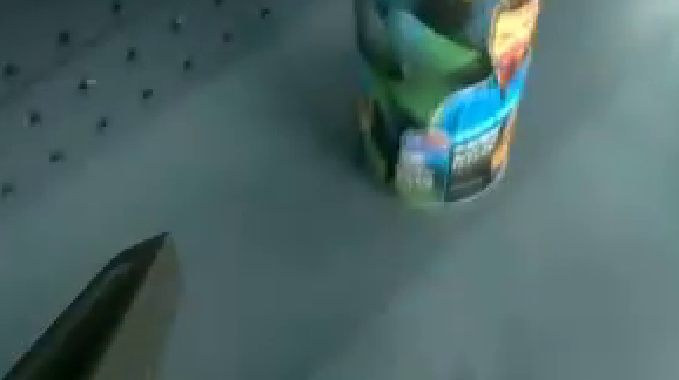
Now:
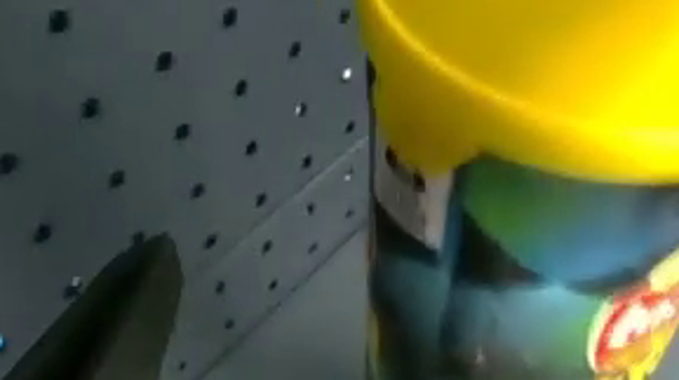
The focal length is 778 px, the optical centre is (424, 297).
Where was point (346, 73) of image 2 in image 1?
out of view
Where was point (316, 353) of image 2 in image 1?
[331, 49]
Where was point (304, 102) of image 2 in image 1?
out of view
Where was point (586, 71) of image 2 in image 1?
out of view
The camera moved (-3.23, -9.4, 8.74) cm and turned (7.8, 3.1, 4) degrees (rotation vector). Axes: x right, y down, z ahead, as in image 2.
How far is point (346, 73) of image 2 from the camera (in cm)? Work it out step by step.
In image 1: out of view, so can't triangulate
Depth by eye ≈ 31.7 cm
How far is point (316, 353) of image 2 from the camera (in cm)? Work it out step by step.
In image 1: (331, 49)
Lens distortion: small
Corrected for the turn = (331, 49) rotated by (-7.8, -3.1, -4) degrees = (279, 168)
Shift in y = 168 - 353 = -185 px
Pixels from centre = 168 - 297 = -129 px
Depth = (focal length * move down - pixels from centre * move ahead) / shift = (778 * (-9.4) - (-129) * 8.74) / (-185) = (-7313.2 - (-1127.46)) / (-185) = -6185.74 / (-185) = 33.4 cm
